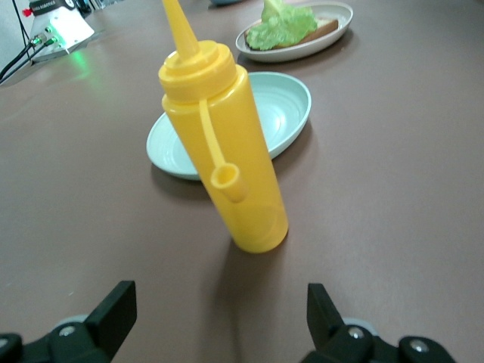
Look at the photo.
If a pointer moved straight across the picture from right to left, would it pass the lettuce before the yellow squeeze bottle located at [209, 103]?

yes

If this picture were rotated 180 degrees, would the yellow squeeze bottle located at [209, 103] end up to the left or right of the lettuce?

right

Scanning this photo from bottom to top, which do you reach first, the lettuce or the yellow squeeze bottle located at [209, 103]?

the yellow squeeze bottle

